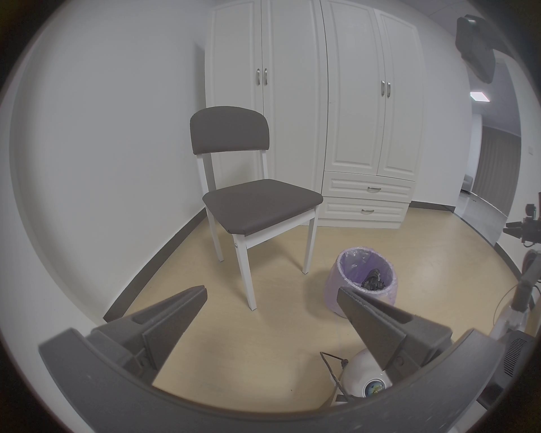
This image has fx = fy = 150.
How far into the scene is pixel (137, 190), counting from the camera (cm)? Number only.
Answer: 60.4
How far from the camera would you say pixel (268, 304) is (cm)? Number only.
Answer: 59.9
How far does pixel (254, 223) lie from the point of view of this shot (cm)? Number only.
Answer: 37.5
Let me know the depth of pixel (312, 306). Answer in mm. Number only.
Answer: 574
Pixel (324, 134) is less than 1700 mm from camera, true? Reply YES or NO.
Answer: YES
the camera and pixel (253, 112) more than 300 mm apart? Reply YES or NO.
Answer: YES
